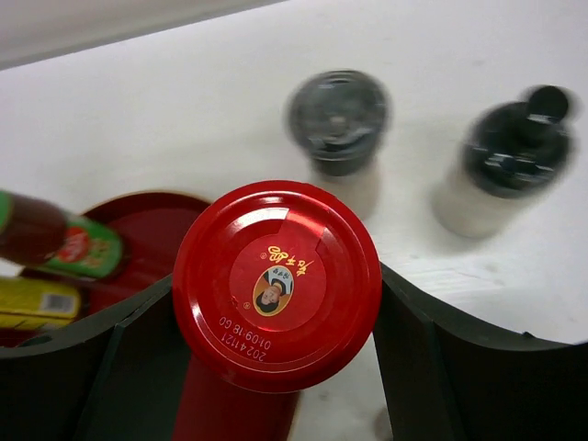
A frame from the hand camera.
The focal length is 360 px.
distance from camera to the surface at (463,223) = 28.3 centimetres
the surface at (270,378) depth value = 10.0 centimetres
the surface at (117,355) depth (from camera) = 8.0 centimetres
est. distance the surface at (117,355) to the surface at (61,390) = 1.9 centimetres
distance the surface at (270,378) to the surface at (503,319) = 25.2 centimetres
